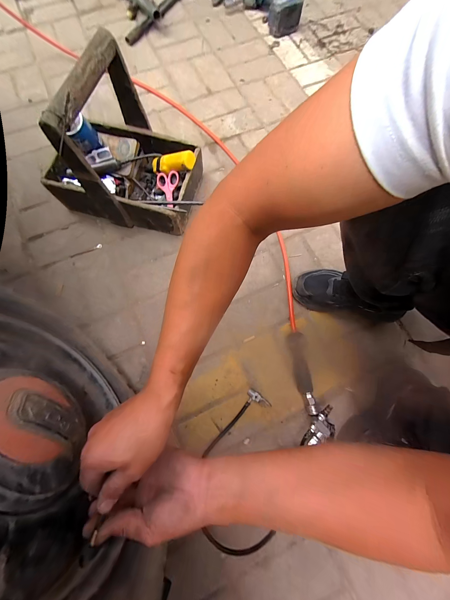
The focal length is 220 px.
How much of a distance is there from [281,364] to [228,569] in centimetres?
40.4

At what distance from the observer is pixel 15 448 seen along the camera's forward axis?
0.201 metres

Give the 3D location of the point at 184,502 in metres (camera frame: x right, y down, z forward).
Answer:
(-0.044, 0.216, 0.232)

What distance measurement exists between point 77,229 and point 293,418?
2.445 feet

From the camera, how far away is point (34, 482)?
0.201m

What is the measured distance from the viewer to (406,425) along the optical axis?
1.326 ft

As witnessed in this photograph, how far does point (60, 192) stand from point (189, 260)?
0.545 metres

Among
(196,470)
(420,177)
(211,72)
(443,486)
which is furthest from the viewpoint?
(211,72)

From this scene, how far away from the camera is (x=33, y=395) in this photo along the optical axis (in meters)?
0.247

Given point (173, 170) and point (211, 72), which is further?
point (211, 72)

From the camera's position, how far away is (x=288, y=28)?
818 mm

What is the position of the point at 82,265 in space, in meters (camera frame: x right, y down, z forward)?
(-0.383, -0.093, 0.582)

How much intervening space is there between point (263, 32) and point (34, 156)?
0.949 meters

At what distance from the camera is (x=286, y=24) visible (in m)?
0.812

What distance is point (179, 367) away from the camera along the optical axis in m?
0.227

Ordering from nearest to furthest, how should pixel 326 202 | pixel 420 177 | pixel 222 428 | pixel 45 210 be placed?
pixel 420 177 → pixel 326 202 → pixel 222 428 → pixel 45 210

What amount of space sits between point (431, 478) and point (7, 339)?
0.525 meters

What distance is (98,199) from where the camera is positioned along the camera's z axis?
0.532 metres

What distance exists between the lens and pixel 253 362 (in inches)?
20.83

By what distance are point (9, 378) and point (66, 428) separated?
0.281 feet

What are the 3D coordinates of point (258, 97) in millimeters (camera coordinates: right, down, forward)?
(116, -701, 753)

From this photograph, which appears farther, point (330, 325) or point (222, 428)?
point (330, 325)

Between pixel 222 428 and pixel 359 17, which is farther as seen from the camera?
pixel 359 17
